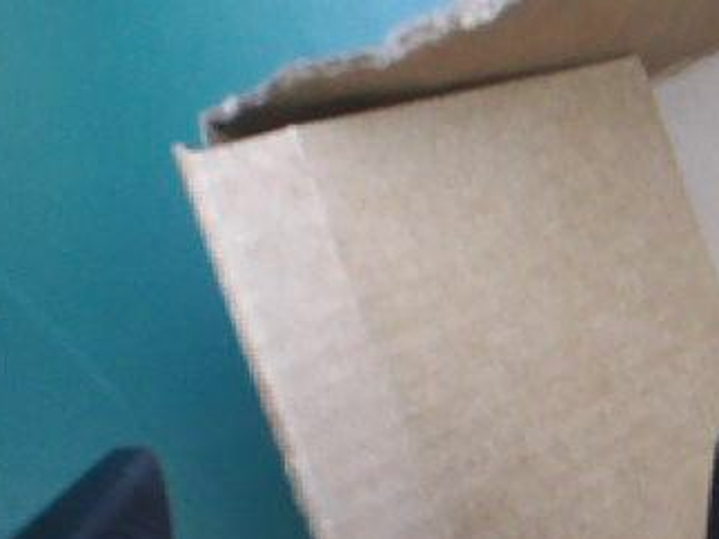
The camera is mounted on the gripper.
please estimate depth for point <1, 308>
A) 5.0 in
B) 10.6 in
B
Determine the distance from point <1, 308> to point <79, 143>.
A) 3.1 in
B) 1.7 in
B
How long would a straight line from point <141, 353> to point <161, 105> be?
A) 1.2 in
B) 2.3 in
B
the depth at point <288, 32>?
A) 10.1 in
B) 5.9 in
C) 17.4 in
A
